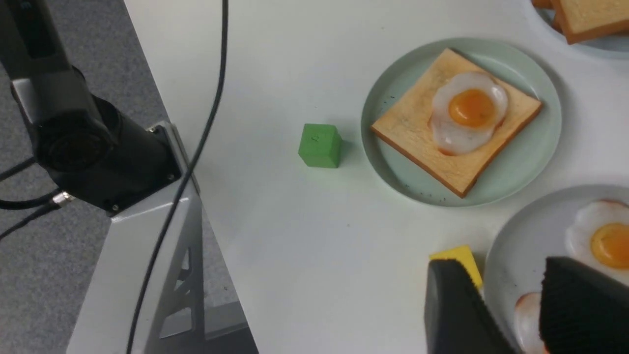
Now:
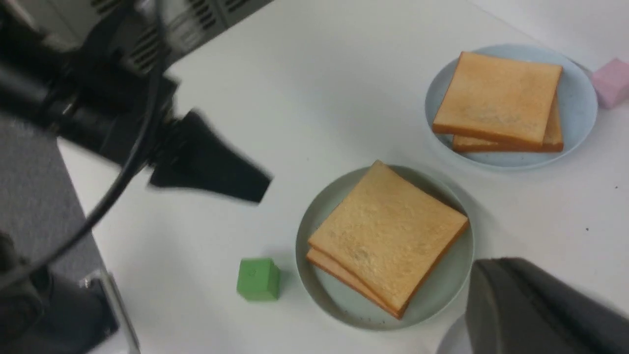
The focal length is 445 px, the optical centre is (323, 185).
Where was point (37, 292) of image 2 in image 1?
[108, 128]
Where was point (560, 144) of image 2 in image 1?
out of view
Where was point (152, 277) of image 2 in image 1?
[215, 134]
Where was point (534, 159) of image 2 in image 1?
out of view
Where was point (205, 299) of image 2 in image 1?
[265, 159]
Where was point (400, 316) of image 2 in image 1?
[463, 195]
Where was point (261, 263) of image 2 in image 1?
[324, 130]
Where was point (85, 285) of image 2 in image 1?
[150, 130]
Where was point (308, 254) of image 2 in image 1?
[374, 125]
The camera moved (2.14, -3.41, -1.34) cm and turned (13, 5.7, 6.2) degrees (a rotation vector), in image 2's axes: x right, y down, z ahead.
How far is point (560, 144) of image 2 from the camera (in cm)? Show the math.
Same point in image 1: out of view, so can't triangulate
Estimated depth ≈ 47.7 cm
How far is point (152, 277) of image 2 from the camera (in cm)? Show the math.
Same point in image 1: (215, 134)
Lens distortion: small
Without the rotation = (215, 134) rotated by (-13, -5.7, -6.2) degrees = (167, 250)
Disparity in y = 250 - 277 = -27 px
Pixels from centre = 250 - 185 = 65 px
Depth = (focal length × move down - pixels from centre × move ahead) / disparity = (445 × (-3.41) - 65 × (-1.34)) / (-27) = (-1517.45 - (-87.1)) / (-27) = -1430.35 / (-27) = 53.0 cm
